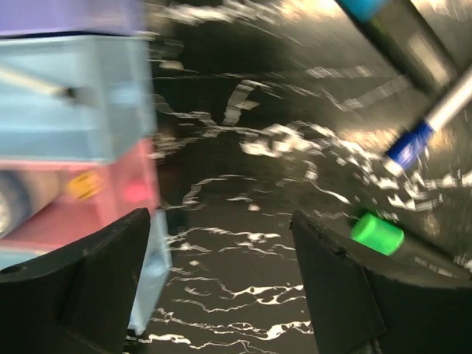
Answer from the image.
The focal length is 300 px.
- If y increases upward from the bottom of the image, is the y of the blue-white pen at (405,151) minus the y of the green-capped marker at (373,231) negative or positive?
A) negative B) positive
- B
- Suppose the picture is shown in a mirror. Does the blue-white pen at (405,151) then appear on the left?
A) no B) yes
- B
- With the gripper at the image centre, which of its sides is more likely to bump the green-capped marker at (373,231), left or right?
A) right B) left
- A
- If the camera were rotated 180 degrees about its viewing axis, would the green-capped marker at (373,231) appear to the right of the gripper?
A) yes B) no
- B
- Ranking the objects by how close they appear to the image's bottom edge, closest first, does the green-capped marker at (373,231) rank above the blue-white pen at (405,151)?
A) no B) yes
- B
